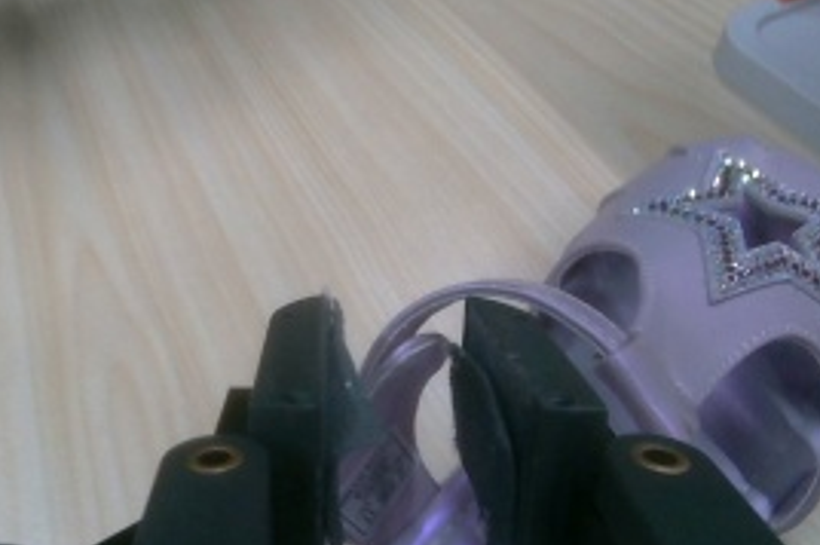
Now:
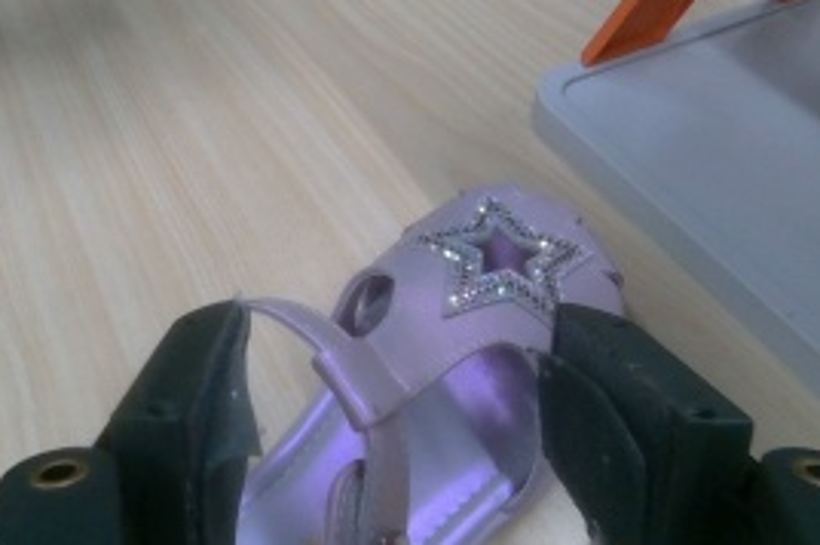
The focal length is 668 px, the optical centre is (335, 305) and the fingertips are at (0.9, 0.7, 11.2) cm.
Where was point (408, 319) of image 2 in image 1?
[669, 306]
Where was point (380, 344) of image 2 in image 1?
[650, 337]
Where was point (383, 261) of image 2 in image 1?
[606, 234]
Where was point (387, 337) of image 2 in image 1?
[653, 327]
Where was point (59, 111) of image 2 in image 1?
[178, 75]
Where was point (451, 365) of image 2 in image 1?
[735, 361]
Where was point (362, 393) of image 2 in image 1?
[657, 401]
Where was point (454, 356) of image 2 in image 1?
[736, 351]
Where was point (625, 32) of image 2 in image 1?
out of view
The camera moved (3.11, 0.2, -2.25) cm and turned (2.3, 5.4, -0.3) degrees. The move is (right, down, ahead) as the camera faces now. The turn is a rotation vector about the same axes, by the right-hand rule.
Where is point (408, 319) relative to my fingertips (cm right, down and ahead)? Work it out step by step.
Match in image 1: (669, 306)
Lens distortion: small
Corrected for the turn = (669, 306) rotated by (-2.3, -5.4, 0.3) degrees = (594, 334)
Parallax in x = 594 - 408 = 186 px
Pixels from centre = 594 - 335 = 259 px
Depth = (focal length * move right - pixels from centre * move ahead) / parallax = (668 * 3.11 - 259 * (-2.25)) / 186 = (2077.48 - (-582.75)) / 186 = 2660.23 / 186 = 14.3 cm
Right of the camera = (x - centre x) * depth / focal length = (408 - 335) * 14.3 / 668 = 1.6 cm
Down from the camera = (y - centre y) * depth / focal length = (319 - 305) * 14.3 / 668 = 0.3 cm
From the fingertips = (right, down, depth) - fingertips = (1.6, 0.3, 14.3) - (0.9, 0.7, 11.2) = (0.7, -0.4, 3.1) cm
Between the fingers? no
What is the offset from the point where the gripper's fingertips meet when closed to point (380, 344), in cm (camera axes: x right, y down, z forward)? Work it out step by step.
Match in image 1: (650, 337)
Lens distortion: small
Corrected for the turn = (650, 337) rotated by (-2.3, -5.4, 0.3) degrees = (577, 364)
Parallax in x = 577 - 380 = 197 px
Pixels from centre = 577 - 335 = 242 px
Depth = (focal length * move right - pixels from centre * move ahead) / parallax = (668 * 3.11 - 242 * (-2.25)) / 197 = (2077.48 - (-544.5)) / 197 = 2621.98 / 197 = 13.3 cm
Right of the camera = (x - centre x) * depth / focal length = (380 - 335) * 13.3 / 668 = 0.9 cm
Down from the camera = (y - centre y) * depth / focal length = (344 - 305) * 13.3 / 668 = 0.8 cm
From the fingertips = (right, down, depth) - fingertips = (0.9, 0.8, 13.3) - (0.9, 0.7, 11.2) = (0.0, 0.1, 2.1) cm
Between the fingers? no
